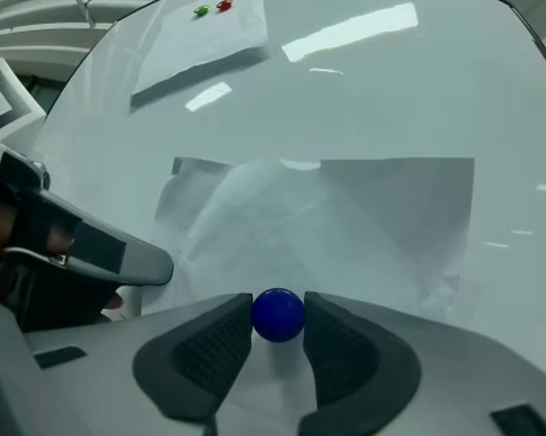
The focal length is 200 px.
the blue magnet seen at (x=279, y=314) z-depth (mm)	105
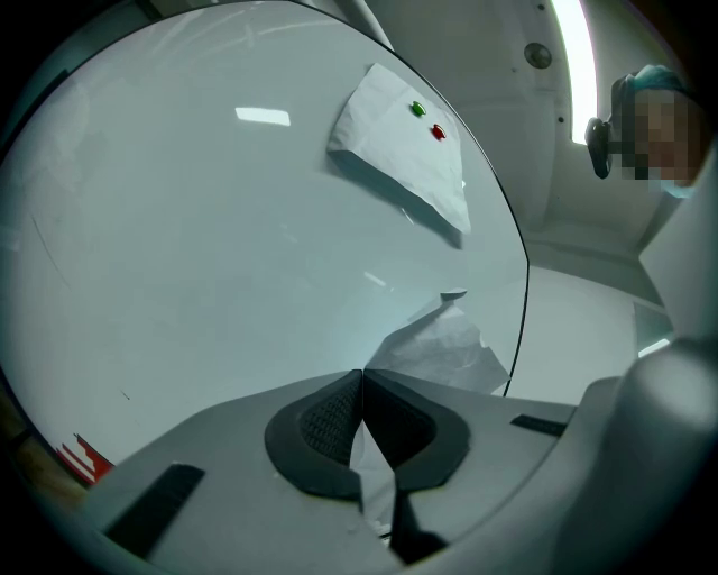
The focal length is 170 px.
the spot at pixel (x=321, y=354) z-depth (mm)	112
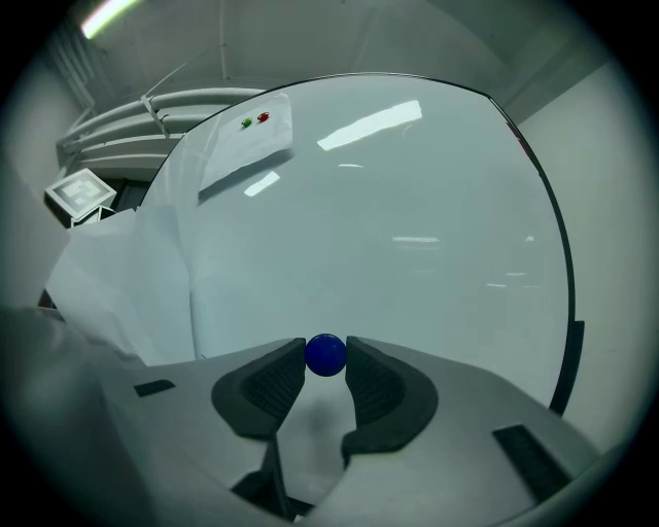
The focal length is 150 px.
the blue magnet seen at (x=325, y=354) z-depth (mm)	94
